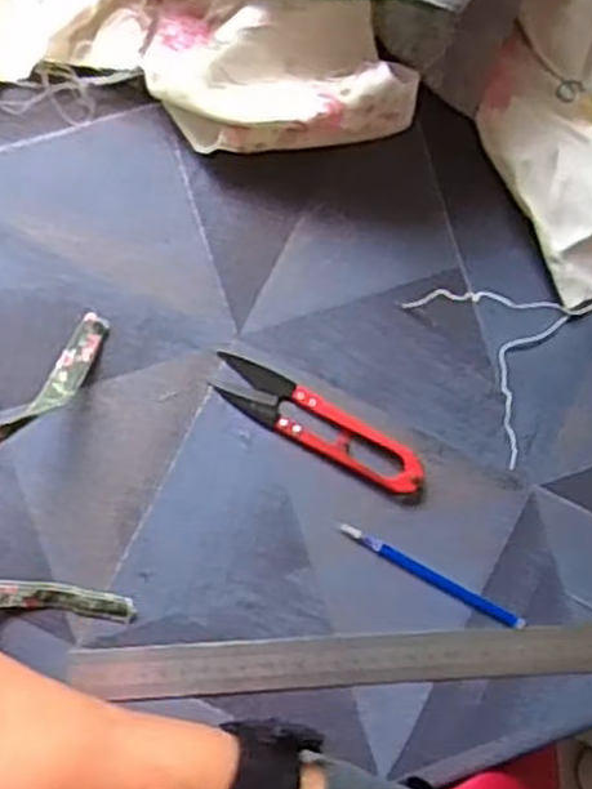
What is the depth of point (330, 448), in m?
0.497
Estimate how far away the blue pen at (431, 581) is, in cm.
51.6
